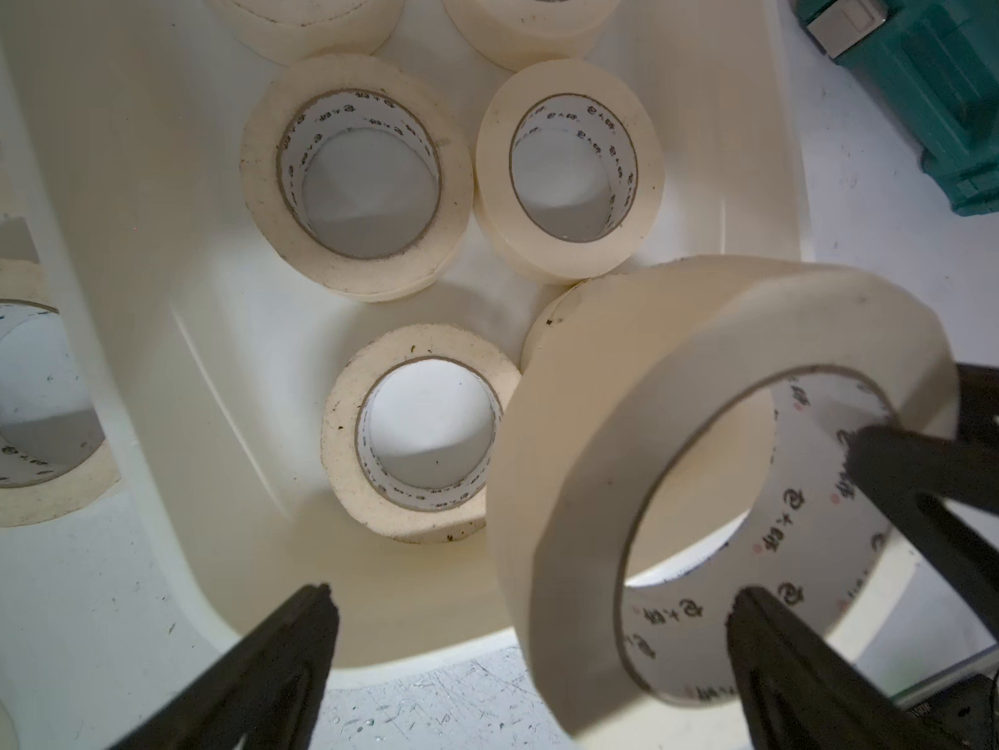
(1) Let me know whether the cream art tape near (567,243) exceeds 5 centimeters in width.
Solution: yes
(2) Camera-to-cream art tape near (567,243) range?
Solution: approx. 24.7 centimeters
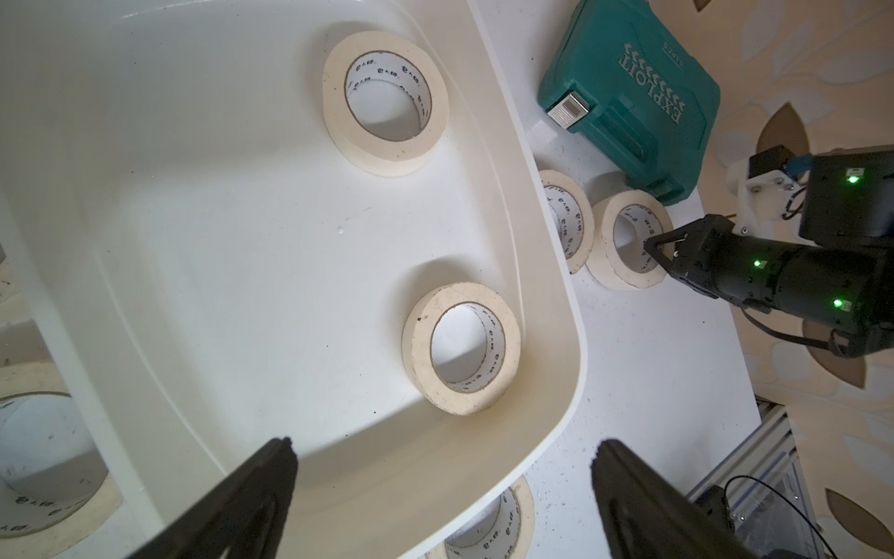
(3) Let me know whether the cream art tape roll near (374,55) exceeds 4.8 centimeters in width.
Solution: yes
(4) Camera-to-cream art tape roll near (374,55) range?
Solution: approx. 28.8 centimeters
